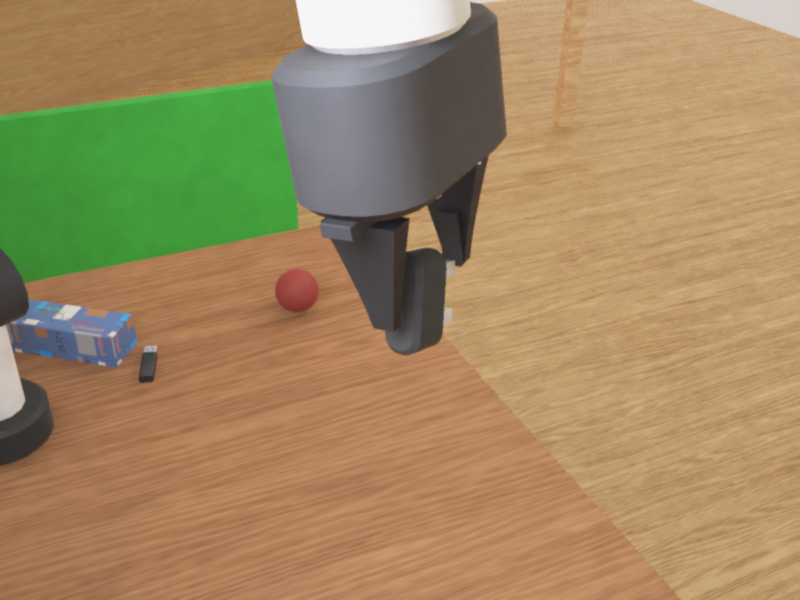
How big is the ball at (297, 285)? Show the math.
Actual span ≈ 4.5 cm
Endpoints: (297, 268), (297, 311)
Apparent span = 311 − 268 = 43 px
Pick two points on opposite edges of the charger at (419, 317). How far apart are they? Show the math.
Actual span ≈ 4.5 cm
Endpoints: (410, 354), (437, 251)
Apparent span = √((437 − 410)² + (354 − 251)²) = 106 px
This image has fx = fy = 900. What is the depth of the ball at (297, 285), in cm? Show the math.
Depth = focal length × actual span / apparent span = 900 × 4.5 / 43 = 94.2 cm
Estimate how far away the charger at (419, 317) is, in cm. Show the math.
Depth = focal length × actual span / apparent span = 900 × 4.5 / 106 = 38.2 cm
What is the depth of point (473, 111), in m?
0.34
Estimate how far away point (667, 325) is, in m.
2.67
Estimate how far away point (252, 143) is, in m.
1.26
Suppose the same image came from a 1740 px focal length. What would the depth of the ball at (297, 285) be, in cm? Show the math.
Depth = focal length × actual span / apparent span = 1740 × 4.5 / 43 = 182.1 cm
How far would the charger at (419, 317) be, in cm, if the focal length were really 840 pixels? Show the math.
Depth = focal length × actual span / apparent span = 840 × 4.5 / 106 = 35.7 cm
